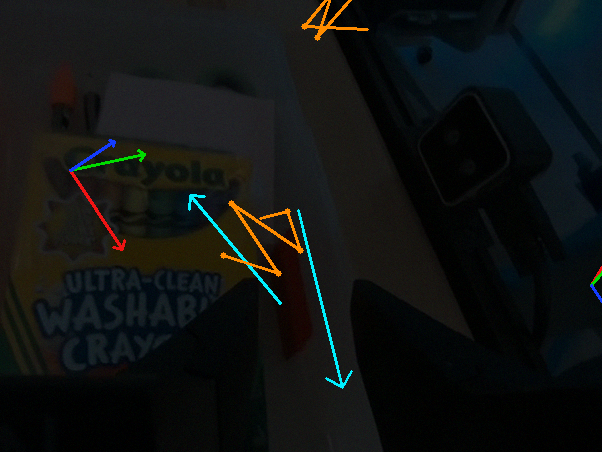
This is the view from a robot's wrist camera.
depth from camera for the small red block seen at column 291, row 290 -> 157 mm
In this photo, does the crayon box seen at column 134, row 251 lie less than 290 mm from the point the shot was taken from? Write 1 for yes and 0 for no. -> 1
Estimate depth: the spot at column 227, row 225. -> 132 mm
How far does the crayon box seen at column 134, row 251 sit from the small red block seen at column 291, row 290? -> 63 mm
